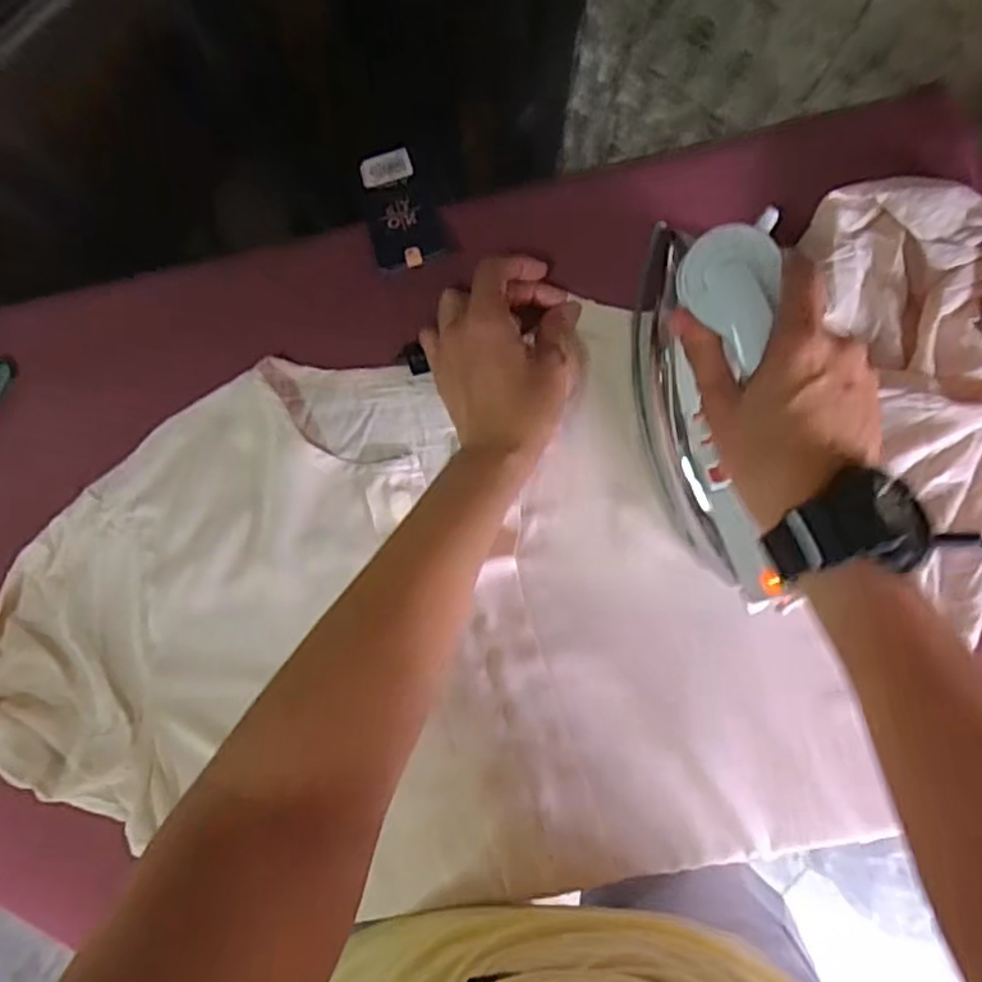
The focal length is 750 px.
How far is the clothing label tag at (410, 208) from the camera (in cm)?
50.7
